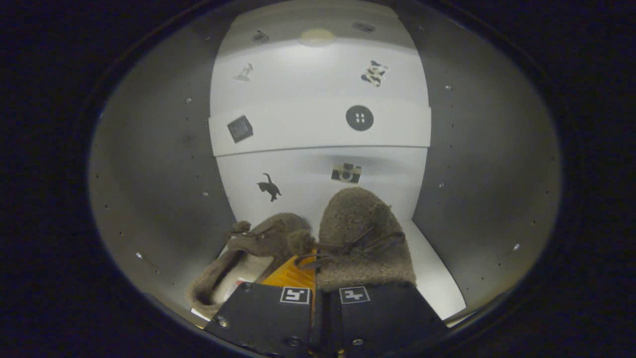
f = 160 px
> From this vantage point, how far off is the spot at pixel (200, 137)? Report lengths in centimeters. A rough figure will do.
18
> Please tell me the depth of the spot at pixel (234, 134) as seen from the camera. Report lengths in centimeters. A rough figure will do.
21
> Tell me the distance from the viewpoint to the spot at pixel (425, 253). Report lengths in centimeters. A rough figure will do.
17
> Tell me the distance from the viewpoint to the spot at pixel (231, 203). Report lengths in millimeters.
258
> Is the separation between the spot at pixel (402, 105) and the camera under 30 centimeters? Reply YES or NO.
YES
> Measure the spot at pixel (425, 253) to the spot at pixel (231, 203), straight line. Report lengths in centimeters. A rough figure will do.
33
